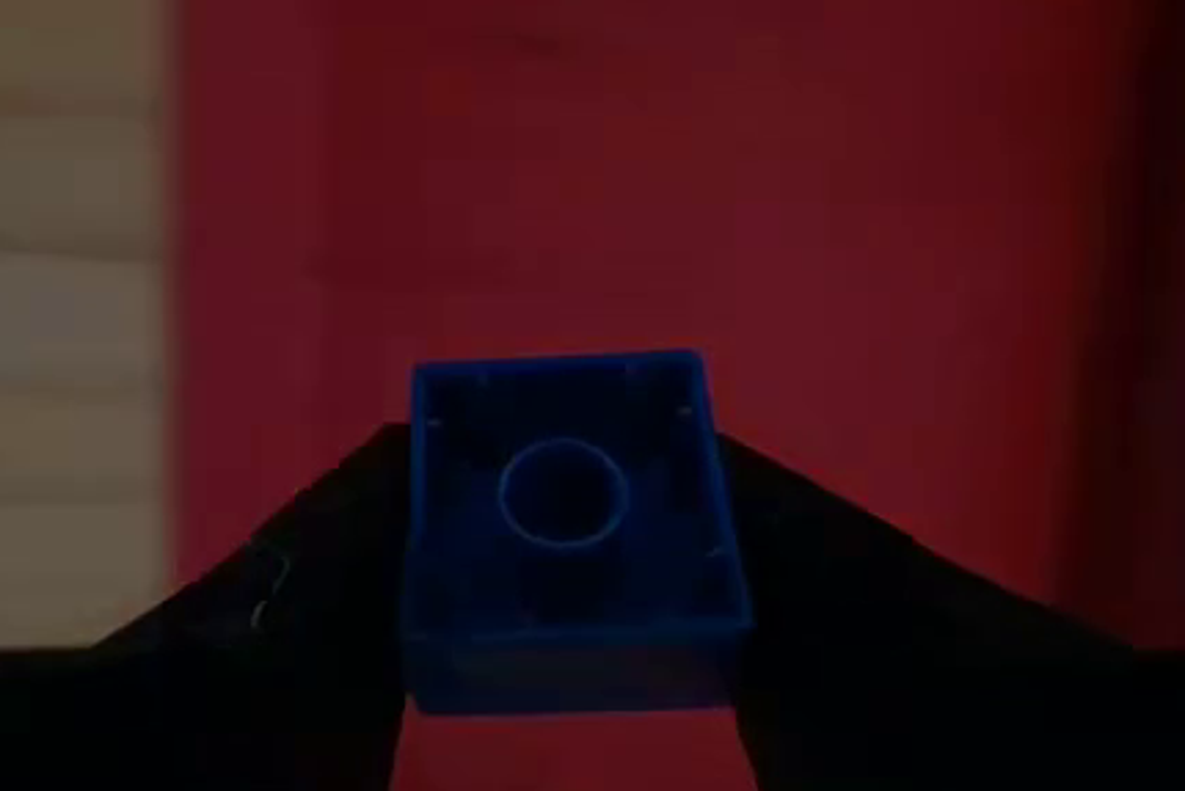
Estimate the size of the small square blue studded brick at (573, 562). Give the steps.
Actual size ≈ 3.4 cm
Edge pixels: (568, 358), (578, 708)
Size in the image = √((578 - 568)² + (708 - 358)²) = 350 px
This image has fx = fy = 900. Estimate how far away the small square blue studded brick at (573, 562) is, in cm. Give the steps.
Depth = focal length × actual size / size in the image = 900 × 3.4 / 350 = 8.7 cm
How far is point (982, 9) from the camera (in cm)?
18.5
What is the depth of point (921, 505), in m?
0.20
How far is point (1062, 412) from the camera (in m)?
0.20
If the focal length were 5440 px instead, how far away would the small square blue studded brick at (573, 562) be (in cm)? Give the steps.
Depth = focal length × actual size / size in the image = 5440 × 3.4 / 350 = 52.8 cm
